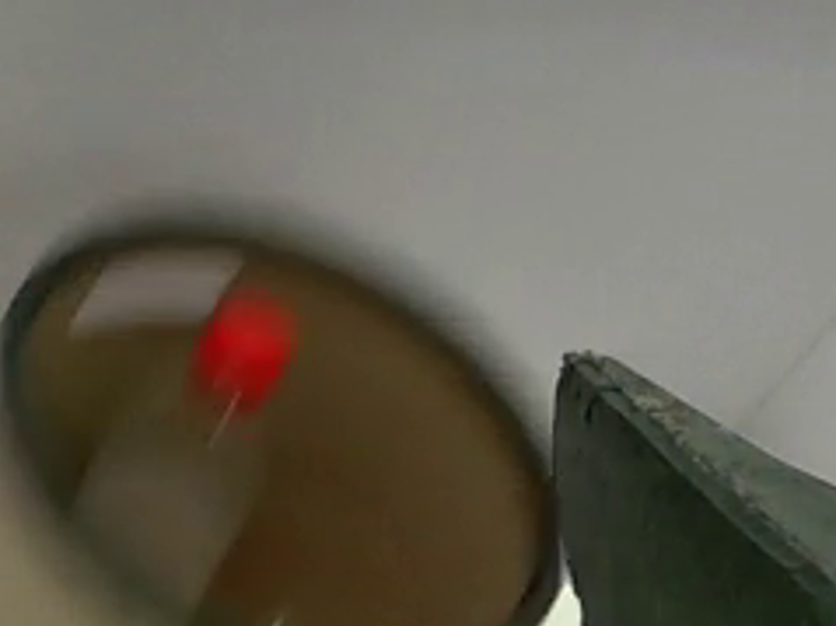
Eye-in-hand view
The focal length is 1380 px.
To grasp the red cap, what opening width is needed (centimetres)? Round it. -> 3
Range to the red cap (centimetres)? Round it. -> 48
